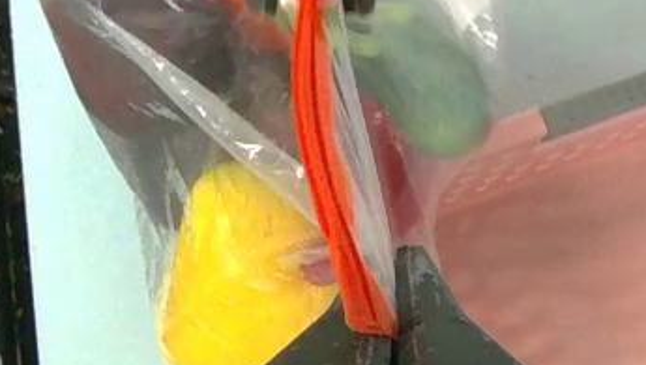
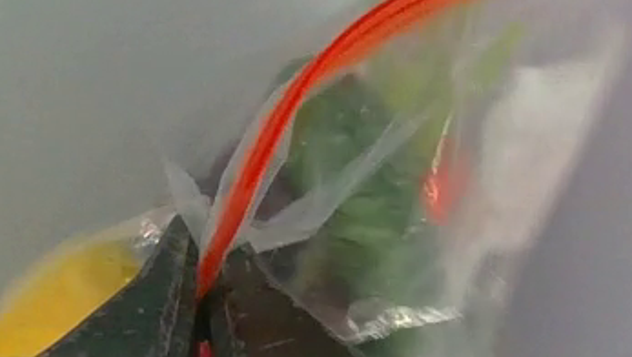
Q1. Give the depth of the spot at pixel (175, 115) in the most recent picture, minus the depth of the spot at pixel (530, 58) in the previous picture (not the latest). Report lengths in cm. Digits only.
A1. -7.0

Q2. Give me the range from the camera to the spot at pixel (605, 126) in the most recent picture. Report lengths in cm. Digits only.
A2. 37.2

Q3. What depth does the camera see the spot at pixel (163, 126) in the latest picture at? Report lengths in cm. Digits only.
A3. 31.4

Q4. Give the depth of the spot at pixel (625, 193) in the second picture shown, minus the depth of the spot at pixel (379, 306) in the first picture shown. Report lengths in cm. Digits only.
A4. 26.7

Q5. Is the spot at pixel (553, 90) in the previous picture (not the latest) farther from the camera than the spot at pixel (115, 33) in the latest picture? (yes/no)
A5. Yes.

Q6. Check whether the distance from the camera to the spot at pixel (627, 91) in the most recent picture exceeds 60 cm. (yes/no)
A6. No.

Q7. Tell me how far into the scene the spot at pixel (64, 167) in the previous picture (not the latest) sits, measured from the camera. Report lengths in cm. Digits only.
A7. 36.5

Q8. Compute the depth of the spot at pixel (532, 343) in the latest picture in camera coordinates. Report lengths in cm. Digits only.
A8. 44.5

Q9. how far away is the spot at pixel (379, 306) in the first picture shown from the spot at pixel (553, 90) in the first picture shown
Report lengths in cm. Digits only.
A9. 30.2

